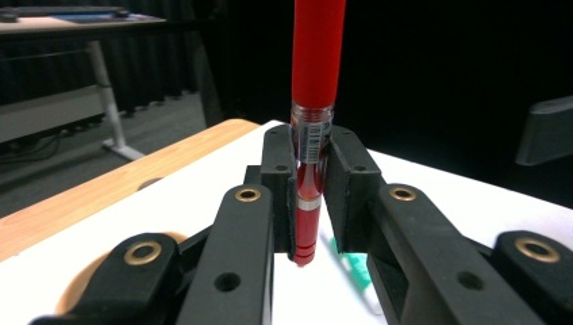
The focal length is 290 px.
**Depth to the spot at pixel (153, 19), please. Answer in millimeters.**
~1216 mm

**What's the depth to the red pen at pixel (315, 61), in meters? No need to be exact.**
~0.08 m

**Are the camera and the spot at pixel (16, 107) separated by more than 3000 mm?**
no

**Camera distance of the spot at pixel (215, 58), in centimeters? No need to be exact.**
~136 cm

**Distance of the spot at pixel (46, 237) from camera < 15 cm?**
no

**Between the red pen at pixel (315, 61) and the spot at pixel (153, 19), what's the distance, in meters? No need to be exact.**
~1.39 m

